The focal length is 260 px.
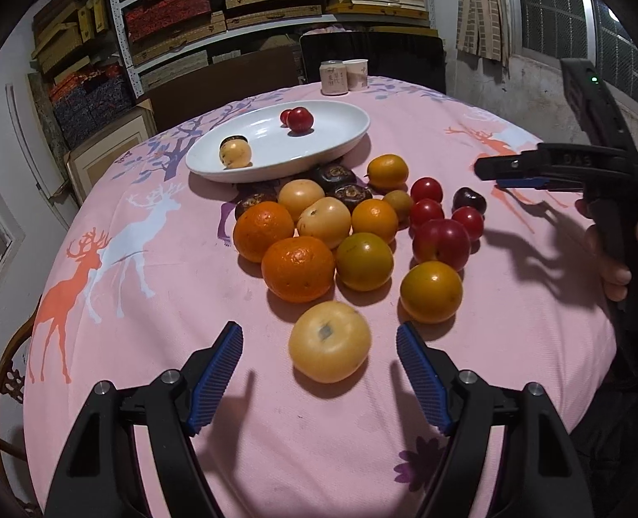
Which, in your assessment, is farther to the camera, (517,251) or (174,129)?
(174,129)

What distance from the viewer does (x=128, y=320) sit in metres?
0.168

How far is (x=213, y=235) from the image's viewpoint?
228 mm

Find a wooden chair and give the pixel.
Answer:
(5, 362)

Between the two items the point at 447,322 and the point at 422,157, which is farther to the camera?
the point at 422,157

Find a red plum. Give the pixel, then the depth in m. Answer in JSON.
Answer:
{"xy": [300, 119], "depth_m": 0.325}

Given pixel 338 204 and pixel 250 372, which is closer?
pixel 250 372

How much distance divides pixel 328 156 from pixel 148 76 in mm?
1446

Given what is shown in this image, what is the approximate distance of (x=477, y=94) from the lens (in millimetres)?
1201

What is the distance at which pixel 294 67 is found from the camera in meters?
1.136

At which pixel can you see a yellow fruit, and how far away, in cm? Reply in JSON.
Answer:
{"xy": [236, 154], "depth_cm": 27.2}

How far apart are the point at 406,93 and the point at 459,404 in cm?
64.2

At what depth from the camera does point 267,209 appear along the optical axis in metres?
0.179

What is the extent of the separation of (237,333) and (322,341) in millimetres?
39

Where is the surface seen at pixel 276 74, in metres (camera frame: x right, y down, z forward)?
(-0.232, -1.017, 1.139)

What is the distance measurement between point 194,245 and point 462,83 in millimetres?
1923

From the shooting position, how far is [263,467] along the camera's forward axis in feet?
0.308

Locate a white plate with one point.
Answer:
[339,142]

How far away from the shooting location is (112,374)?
135 mm

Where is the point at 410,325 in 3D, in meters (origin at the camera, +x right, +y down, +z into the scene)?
(0.040, 0.029, 0.105)

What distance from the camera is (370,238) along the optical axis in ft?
0.520
